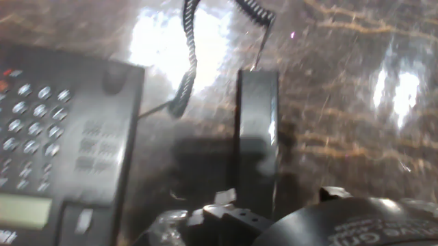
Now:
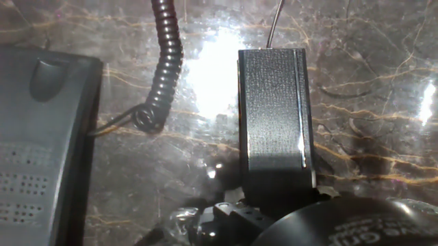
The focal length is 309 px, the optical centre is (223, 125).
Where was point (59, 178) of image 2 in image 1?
[124, 143]
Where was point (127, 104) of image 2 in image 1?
[160, 97]
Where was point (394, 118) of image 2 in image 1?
[329, 114]
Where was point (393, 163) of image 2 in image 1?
[327, 141]
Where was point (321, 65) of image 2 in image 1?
[286, 77]
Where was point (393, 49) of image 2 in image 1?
[331, 69]
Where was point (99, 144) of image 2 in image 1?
[141, 123]
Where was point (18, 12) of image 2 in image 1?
[87, 31]
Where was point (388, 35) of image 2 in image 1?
[329, 60]
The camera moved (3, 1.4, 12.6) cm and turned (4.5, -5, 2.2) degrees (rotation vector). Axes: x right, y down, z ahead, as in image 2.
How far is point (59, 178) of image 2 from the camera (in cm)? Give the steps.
Same point in image 1: (124, 143)
Lens distortion: small
With the camera's turn undone = (124, 143) rotated by (-4.5, 5, -2.2) degrees = (154, 170)
Disparity in x = 154 - 59 = 95 px
Pixels from centre = 154 - 223 = -69 px
Depth = (focal length * move right - pixels from centre * move ahead) / disparity = (309 * 3 - (-69) * 12.6) / 95 = (927 - (-869.4)) / 95 = 1796.4 / 95 = 18.9 cm
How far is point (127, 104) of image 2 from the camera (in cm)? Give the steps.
Same point in image 1: (160, 97)
Lens distortion: small
With the camera's turn undone = (160, 97) rotated by (-4.5, 5, -2.2) degrees = (187, 123)
Disparity in x = 187 - 127 = 60 px
Pixels from centre = 187 - 223 = -36 px
Depth = (focal length * move right - pixels from centre * move ahead) / disparity = (309 * 3 - (-36) * 12.6) / 60 = (927 - (-453.6)) / 60 = 1380.6 / 60 = 23.0 cm
